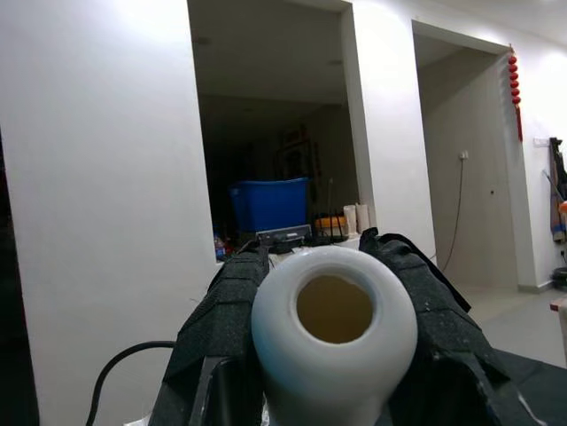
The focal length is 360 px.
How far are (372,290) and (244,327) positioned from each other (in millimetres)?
24

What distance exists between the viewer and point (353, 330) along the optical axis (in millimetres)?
67

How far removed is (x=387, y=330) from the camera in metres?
0.06

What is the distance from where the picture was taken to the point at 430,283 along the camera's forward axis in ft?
0.23

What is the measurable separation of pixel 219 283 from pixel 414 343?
4.0 cm

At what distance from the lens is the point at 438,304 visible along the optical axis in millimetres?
66

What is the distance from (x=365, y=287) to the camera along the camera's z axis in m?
0.07

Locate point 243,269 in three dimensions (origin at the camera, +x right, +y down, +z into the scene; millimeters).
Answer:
(-9, 14, 80)

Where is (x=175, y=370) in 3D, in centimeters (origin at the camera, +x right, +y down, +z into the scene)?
(-1.8, 2.8, 6.1)

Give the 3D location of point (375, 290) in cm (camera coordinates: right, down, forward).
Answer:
(1.7, 1.5, 6.5)

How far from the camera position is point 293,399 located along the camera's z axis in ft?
0.20

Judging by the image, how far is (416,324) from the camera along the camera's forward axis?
6.4 cm

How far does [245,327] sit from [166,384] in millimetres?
16

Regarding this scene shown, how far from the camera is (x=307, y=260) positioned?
70mm

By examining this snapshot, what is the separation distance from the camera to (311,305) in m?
0.07

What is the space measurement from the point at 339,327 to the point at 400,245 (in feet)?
0.09
